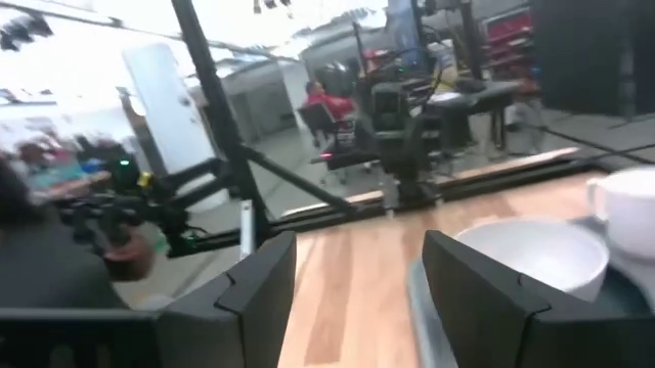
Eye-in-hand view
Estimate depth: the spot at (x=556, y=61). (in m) About 3.861 metres.
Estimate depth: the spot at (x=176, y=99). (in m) About 4.133 metres.
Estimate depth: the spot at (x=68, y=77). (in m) About 3.711 metres.
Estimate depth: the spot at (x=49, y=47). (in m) About 3.590 metres.
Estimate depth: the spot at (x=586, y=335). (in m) About 0.047 metres.
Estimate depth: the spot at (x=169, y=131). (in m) About 4.131 metres.
